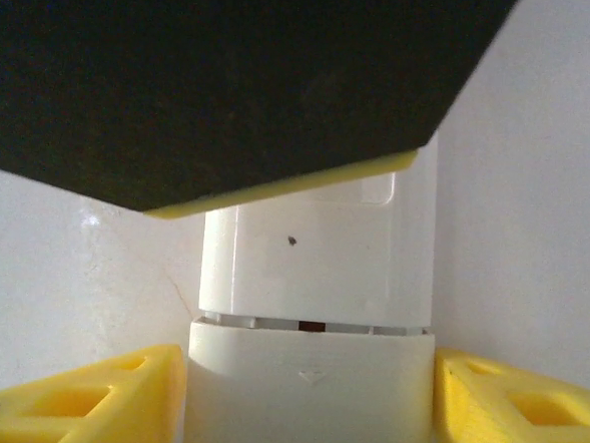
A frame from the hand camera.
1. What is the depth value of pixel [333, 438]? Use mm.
80 mm
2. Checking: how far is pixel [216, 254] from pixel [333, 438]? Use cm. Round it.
5 cm
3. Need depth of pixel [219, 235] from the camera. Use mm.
89 mm
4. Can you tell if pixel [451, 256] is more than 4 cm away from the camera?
yes
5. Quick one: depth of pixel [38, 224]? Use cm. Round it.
11 cm
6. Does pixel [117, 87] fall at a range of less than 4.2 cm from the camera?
yes
